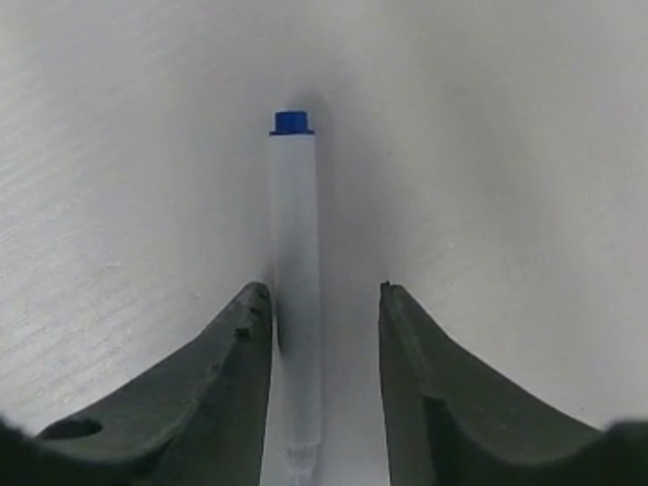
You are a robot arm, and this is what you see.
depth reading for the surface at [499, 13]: 152 millimetres.
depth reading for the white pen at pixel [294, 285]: 153 millimetres.
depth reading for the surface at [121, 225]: 150 millimetres.
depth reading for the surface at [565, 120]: 155 millimetres.
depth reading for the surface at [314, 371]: 155 millimetres.
